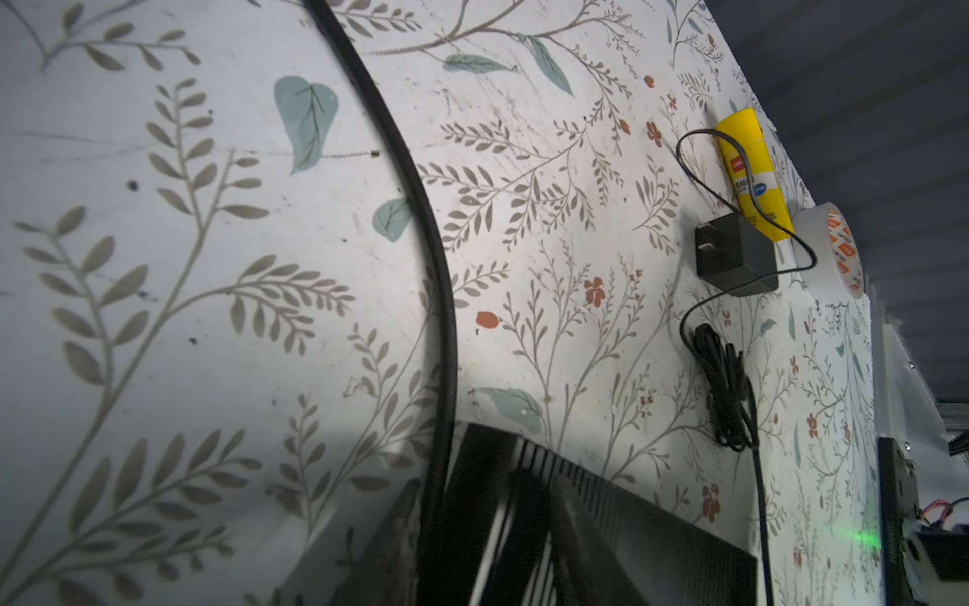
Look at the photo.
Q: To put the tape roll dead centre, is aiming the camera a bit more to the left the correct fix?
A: no
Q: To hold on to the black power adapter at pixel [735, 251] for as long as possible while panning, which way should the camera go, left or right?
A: right
